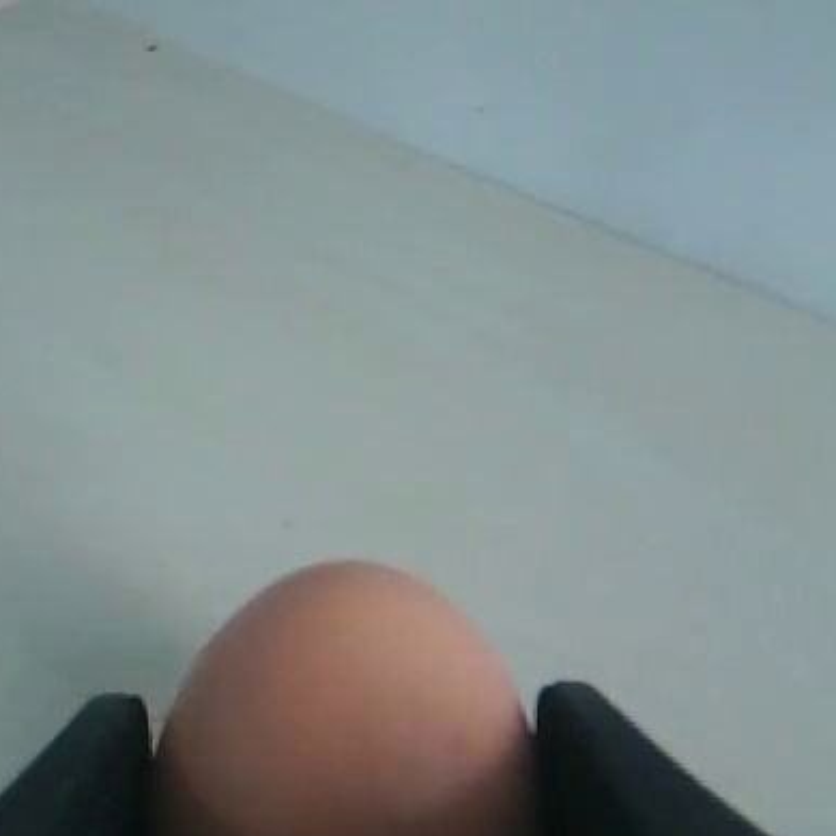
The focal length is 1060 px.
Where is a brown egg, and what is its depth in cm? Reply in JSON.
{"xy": [344, 815], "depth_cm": 9.5}
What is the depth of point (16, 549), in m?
0.355
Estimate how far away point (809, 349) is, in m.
0.419
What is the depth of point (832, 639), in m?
0.320
